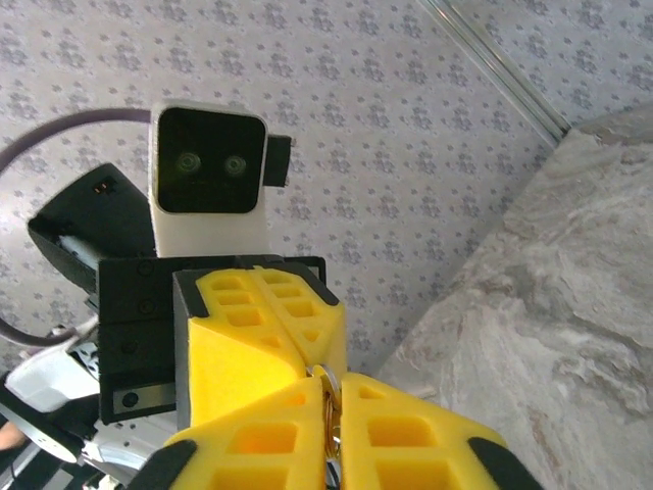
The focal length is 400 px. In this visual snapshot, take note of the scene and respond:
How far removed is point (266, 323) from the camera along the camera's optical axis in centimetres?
11.6

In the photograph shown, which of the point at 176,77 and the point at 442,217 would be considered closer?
the point at 176,77

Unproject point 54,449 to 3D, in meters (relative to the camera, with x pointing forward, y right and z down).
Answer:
(0.418, -0.290, 0.216)

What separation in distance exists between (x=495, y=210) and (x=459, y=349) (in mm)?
367

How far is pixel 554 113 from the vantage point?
2.613ft

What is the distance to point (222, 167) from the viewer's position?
0.16 metres

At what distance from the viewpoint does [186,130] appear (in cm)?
14.9

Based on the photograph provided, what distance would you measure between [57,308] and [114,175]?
58.1 cm

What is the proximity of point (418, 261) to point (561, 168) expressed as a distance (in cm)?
30.0

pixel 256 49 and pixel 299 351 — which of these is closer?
pixel 299 351

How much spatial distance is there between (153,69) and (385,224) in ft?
1.63

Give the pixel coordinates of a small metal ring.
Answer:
(329, 386)

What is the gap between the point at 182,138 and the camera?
14.9 centimetres

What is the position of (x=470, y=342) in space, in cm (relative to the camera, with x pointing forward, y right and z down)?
(56.4, 20.3, 13.8)

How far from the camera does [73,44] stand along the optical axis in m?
0.66

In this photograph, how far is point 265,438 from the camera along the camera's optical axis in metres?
0.07

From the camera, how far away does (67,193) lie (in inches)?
8.04

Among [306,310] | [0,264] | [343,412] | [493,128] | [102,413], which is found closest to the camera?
[343,412]
